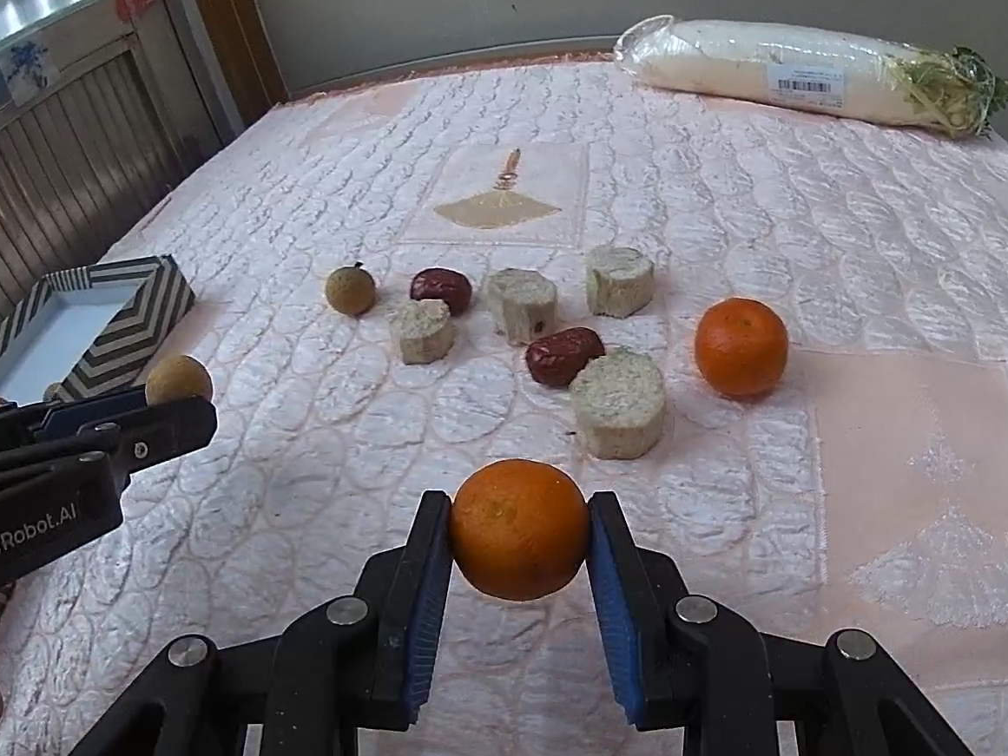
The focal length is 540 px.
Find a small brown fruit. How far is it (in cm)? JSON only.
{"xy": [352, 284], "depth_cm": 24.1}
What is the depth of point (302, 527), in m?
0.173
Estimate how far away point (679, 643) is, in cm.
7.2
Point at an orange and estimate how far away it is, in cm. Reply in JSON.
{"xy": [516, 526], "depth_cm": 10.6}
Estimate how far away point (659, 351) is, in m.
0.199
